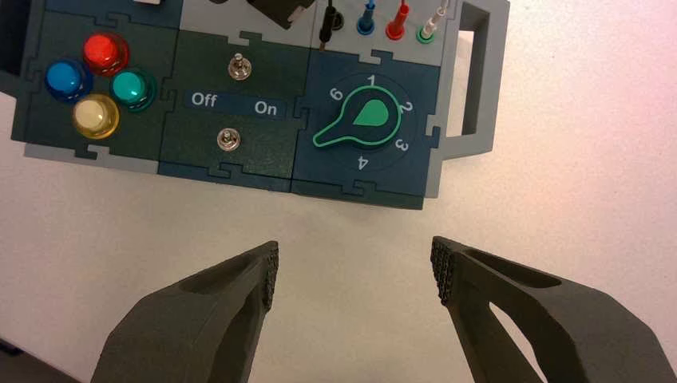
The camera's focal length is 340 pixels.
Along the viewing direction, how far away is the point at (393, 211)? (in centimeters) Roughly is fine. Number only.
33
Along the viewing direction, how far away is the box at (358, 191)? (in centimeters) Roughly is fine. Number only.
25
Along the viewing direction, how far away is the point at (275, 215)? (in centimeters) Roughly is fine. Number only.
33
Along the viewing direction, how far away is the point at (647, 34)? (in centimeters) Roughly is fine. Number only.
34
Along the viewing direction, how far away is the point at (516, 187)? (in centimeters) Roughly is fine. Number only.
34
